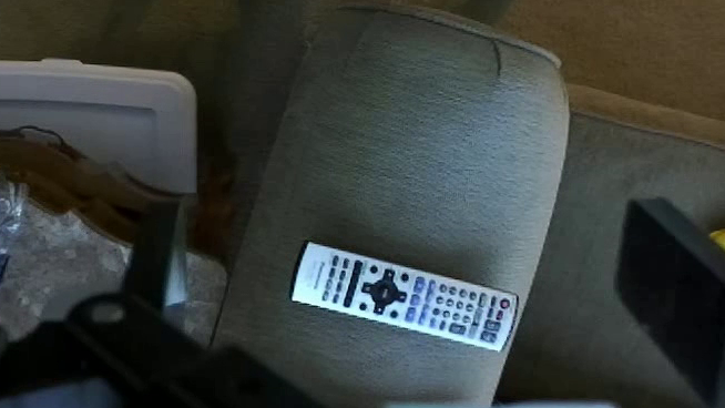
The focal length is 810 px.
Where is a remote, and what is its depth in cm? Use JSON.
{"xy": [424, 302], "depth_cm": 70.3}
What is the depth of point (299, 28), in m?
1.414
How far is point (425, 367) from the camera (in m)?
0.710
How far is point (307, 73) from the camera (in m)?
0.777
